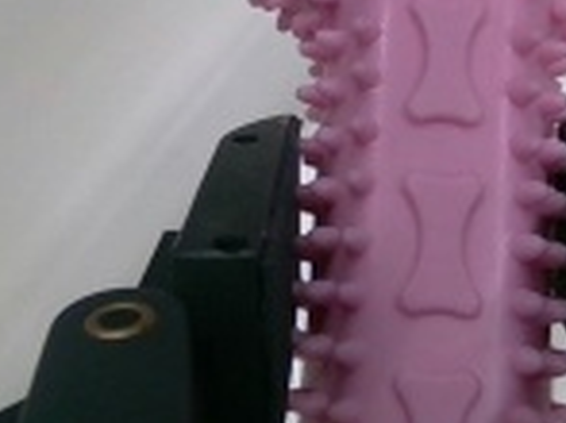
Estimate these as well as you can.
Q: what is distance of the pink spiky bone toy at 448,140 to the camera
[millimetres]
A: Estimated at 85 mm.
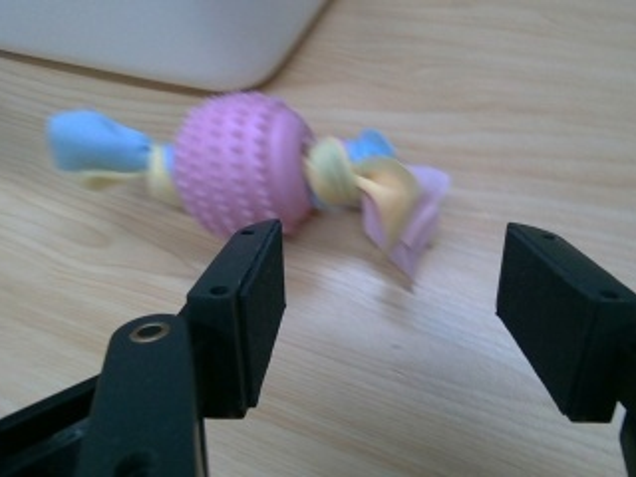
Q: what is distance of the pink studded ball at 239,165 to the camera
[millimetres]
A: Estimated at 153 mm.
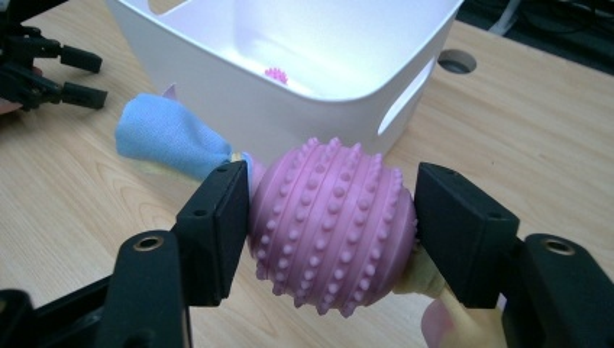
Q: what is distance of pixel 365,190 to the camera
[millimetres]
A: Estimated at 91 mm.
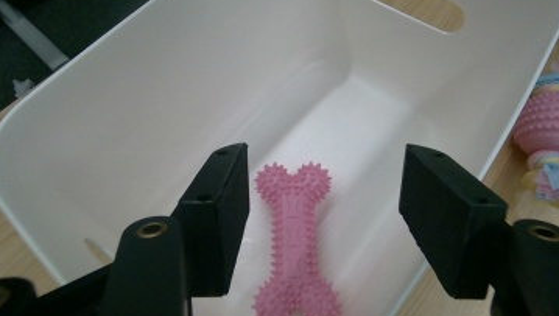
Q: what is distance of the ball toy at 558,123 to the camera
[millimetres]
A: Estimated at 240 mm.
